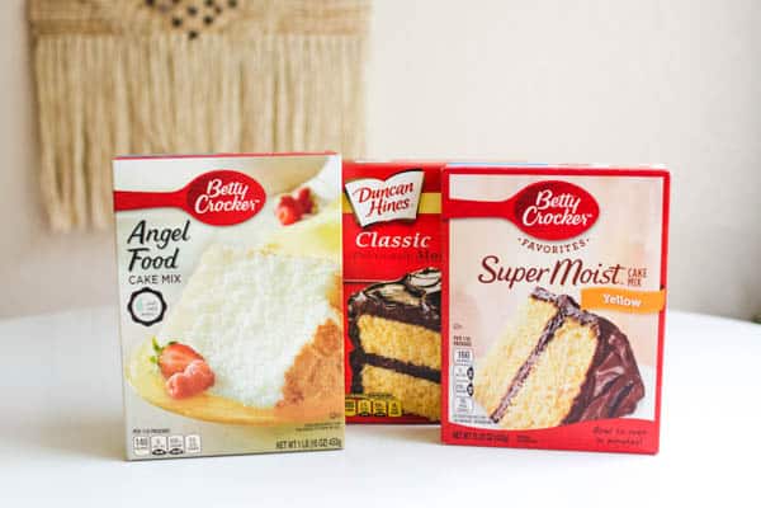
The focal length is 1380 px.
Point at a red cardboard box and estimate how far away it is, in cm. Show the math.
Location: (553, 305)
Edge pixels: (553, 168), (553, 447)
Size in the image = 447 - 168 = 279 px
Real size ~ 18.5 cm
Depth = focal length * real size / size in the image = 1380 * 18.5 / 279 = 91.5 cm
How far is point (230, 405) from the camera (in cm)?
91.7
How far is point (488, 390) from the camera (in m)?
0.93
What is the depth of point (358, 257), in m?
0.96
